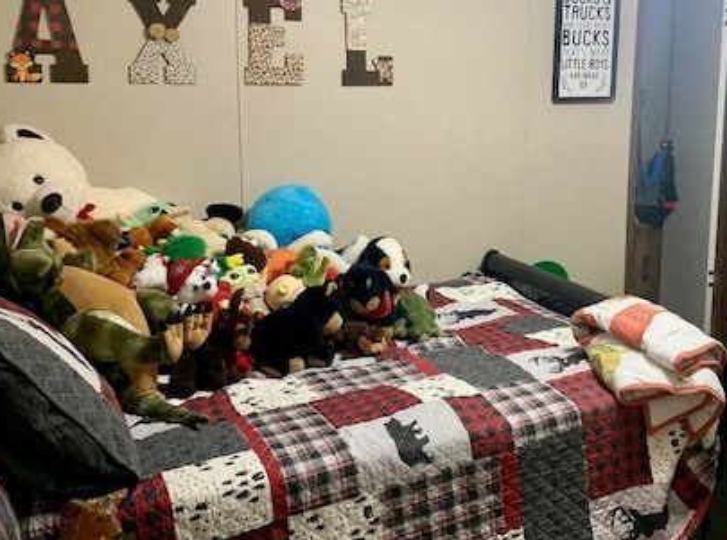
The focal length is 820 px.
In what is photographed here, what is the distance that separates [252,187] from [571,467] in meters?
1.54

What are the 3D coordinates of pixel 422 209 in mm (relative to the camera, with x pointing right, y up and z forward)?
(240, 247, 3283)

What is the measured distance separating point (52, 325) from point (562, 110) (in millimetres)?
2287

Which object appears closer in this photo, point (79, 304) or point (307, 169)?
point (79, 304)

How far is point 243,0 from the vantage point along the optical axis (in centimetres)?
284

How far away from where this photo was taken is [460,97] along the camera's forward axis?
128 inches

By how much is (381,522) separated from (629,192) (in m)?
2.33

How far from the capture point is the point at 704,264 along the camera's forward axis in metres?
4.00

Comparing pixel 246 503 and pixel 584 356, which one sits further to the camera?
pixel 584 356

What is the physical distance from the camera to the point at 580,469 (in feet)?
6.75

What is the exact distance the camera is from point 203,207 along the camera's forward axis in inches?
116

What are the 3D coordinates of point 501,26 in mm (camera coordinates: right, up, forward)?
(562, 995, 3236)

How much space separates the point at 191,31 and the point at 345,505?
1.73 metres

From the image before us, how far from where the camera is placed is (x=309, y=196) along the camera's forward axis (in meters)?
2.93

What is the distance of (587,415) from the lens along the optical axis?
81.4 inches

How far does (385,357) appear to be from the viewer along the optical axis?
246cm

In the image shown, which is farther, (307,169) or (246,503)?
(307,169)

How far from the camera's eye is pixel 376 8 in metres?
3.03

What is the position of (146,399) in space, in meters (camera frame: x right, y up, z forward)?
(-0.51, -0.30, 2.03)

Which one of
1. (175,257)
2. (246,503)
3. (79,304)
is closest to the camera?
(246,503)

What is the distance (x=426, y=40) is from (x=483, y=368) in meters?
1.44

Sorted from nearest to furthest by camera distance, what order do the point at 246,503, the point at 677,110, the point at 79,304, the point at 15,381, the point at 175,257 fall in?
the point at 15,381 < the point at 246,503 < the point at 79,304 < the point at 175,257 < the point at 677,110

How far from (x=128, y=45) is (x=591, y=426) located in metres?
1.90
